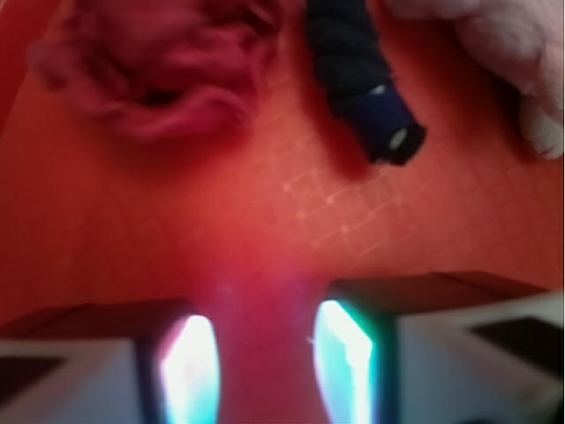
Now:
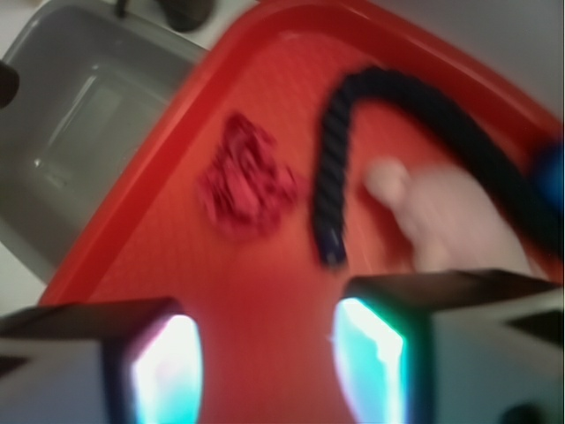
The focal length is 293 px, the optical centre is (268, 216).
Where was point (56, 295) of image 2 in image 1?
out of view
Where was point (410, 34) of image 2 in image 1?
out of view
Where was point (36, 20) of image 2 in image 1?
out of view
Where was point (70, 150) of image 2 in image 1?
out of view
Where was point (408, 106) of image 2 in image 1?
out of view
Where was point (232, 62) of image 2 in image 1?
out of view
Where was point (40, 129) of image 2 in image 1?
out of view
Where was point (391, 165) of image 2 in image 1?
out of view
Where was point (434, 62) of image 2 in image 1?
out of view
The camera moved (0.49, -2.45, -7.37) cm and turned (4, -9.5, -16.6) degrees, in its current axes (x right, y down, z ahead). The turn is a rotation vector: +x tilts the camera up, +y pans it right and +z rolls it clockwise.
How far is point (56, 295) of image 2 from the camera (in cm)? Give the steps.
Match in image 1: out of view, so can't triangulate
Estimated depth ≈ 13.8 cm
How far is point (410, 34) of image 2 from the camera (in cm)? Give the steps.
Match in image 1: out of view, so can't triangulate
Estimated depth ≈ 14.4 cm
